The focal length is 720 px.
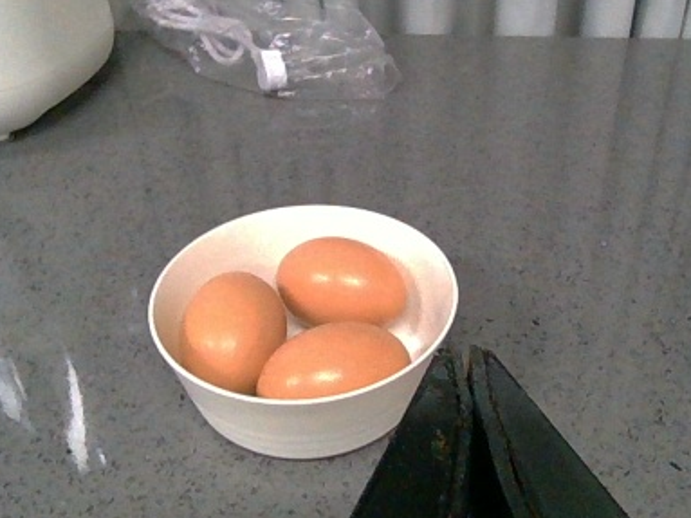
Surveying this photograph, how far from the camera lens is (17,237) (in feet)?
1.320

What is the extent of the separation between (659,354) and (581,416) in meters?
0.054

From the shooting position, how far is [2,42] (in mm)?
443

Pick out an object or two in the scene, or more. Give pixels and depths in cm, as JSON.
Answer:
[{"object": "white bowl", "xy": [264, 426], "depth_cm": 25.0}]

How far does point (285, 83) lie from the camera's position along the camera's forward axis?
543mm

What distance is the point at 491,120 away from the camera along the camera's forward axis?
20.10 inches

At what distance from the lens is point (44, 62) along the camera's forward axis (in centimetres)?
47.3

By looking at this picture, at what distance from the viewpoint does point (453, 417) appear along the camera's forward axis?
0.084m

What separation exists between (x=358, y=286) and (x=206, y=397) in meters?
0.080

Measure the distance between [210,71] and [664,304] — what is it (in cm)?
39.7

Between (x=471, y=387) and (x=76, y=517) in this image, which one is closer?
(x=471, y=387)

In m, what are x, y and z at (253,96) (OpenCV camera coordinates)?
(-0.071, -0.126, 0.552)

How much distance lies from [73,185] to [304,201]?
0.144 m

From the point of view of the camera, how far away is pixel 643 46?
2.034 feet

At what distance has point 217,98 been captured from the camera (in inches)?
21.66

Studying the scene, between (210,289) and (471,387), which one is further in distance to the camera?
(210,289)

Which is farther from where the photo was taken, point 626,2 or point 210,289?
point 626,2

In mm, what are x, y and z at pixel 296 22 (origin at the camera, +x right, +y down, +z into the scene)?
(-37, -180, 538)
